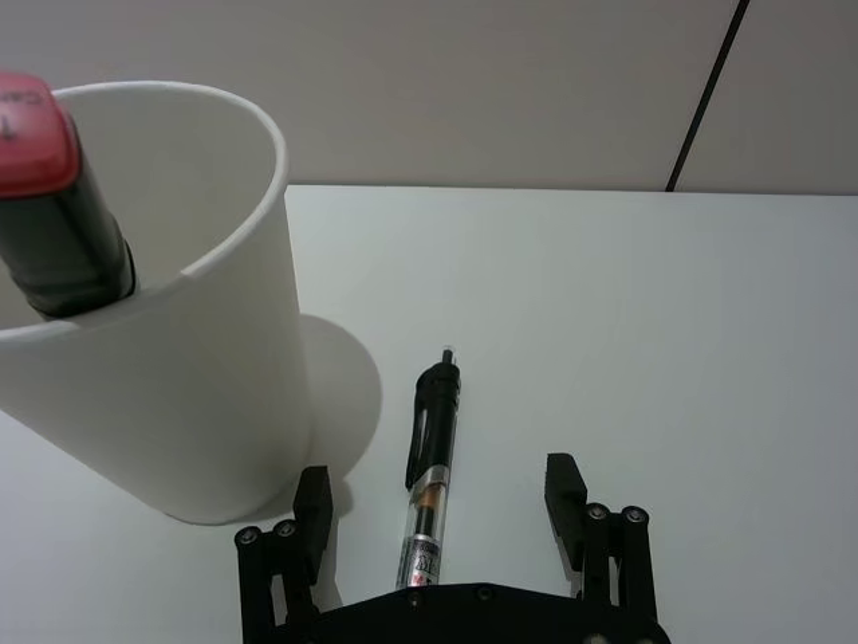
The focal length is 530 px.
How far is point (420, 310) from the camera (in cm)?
23.5
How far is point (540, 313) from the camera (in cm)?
23.0
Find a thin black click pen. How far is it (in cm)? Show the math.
Pixel: (432, 470)
Endpoints: (406, 466), (449, 471)
Apparent size = √((449 − 406)² + (471 − 466)²) = 43 px
Actual size ≈ 1.5 cm
Depth = focal length × actual size / apparent size = 530 × 1.5 / 43 = 18.5 cm
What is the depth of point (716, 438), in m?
0.188
